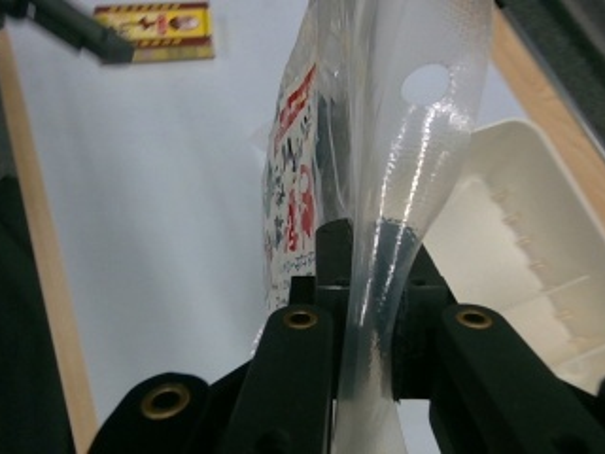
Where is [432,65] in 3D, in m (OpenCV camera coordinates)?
(0.026, -0.032, 0.081)

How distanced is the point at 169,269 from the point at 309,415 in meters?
0.35

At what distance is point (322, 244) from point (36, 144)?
0.43 metres

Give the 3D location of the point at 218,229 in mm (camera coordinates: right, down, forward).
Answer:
(-79, 3, 392)

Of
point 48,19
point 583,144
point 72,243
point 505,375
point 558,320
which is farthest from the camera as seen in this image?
point 583,144

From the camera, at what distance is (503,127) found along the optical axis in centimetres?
33.4

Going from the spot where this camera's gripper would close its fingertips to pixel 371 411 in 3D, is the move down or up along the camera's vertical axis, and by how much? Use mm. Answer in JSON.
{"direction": "down", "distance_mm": 29}

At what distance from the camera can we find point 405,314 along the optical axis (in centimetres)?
7.7

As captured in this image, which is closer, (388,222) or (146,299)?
(388,222)

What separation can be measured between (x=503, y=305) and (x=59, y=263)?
0.41m

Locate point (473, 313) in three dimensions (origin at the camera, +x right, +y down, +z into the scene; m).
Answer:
(0.031, 0.015, 0.072)

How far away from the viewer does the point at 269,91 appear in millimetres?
447

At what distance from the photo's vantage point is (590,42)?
1.26m

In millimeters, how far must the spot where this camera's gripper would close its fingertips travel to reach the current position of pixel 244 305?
273

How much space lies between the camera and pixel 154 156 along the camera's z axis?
1.375ft

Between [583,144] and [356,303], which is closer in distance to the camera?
[356,303]

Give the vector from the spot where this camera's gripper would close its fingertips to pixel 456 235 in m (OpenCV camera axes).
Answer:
(0.134, 0.002, 0.277)

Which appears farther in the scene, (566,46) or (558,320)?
(566,46)

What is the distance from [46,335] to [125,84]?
0.27 m

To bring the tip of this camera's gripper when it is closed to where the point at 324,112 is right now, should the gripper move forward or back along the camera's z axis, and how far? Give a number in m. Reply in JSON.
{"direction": "forward", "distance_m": 0.019}

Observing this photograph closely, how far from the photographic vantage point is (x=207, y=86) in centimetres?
44.9

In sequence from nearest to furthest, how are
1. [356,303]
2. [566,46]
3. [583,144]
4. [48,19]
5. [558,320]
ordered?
1. [356,303]
2. [48,19]
3. [558,320]
4. [583,144]
5. [566,46]

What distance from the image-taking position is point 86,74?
1.482ft

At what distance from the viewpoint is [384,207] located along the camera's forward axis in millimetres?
81

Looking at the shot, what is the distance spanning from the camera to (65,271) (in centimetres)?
37.8

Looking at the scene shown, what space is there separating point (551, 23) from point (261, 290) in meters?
1.44

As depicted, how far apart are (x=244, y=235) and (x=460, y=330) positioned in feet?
1.09
